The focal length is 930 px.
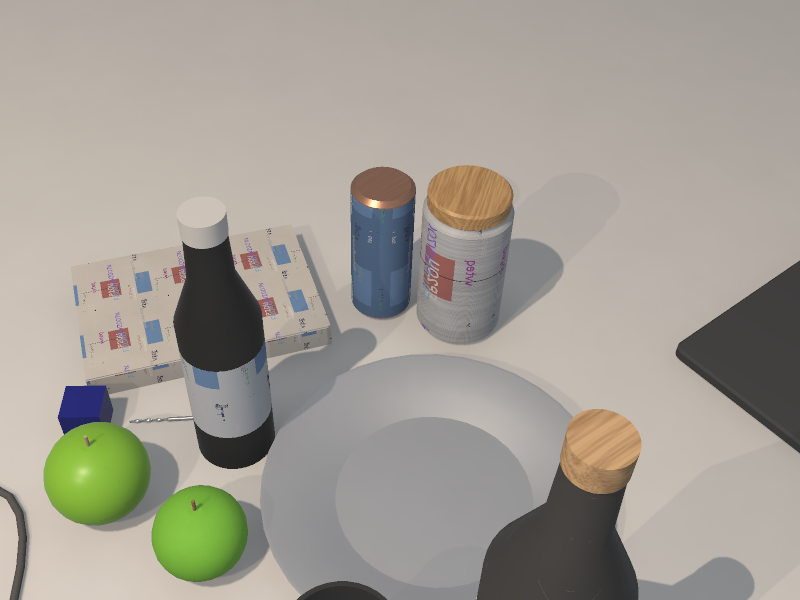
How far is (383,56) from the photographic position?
114.3 cm

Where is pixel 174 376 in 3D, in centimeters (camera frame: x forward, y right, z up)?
(77.2, -18.7, -6.3)

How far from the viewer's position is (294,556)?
0.647m

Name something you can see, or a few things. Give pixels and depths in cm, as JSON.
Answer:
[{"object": "block", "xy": [84, 406], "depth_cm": 71.4}, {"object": "plate", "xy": [408, 474], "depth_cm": 71.1}]

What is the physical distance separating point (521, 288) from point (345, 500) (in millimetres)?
279

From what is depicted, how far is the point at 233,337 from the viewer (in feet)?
2.024

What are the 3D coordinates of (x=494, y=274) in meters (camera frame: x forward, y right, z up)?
(0.759, 0.077, 0.021)

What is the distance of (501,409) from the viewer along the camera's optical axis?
750mm

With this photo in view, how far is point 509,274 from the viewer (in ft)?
2.876

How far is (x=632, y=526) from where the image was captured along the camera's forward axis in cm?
69.0

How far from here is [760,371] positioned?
0.785 meters

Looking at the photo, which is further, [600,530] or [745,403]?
[745,403]

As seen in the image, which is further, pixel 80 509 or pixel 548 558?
pixel 80 509

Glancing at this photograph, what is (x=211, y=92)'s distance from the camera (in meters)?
1.076

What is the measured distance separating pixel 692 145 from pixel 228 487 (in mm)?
641

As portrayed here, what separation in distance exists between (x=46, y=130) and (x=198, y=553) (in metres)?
0.592

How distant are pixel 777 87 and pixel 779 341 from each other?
444 mm

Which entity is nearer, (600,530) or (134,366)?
(600,530)
